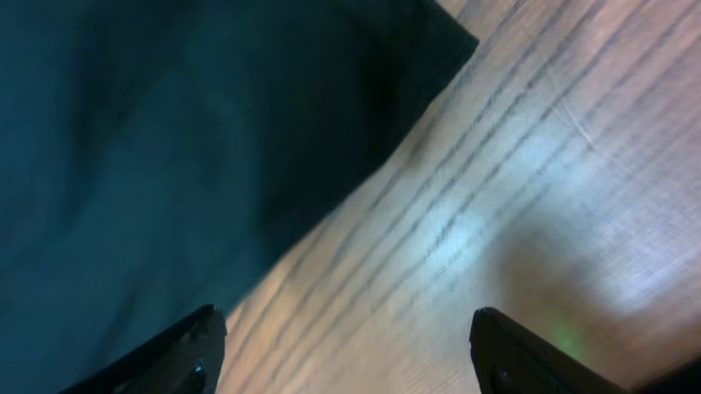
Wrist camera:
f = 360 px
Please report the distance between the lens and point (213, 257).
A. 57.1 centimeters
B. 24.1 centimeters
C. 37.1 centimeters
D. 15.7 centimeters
D
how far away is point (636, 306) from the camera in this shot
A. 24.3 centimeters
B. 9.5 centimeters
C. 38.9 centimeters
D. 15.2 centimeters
D
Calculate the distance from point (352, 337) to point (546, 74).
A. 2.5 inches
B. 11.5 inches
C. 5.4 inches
C
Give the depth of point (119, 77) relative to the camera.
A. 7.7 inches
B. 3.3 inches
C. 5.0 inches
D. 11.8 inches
C
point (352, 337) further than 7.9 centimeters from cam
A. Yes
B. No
A
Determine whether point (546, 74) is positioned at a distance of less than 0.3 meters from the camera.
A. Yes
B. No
A
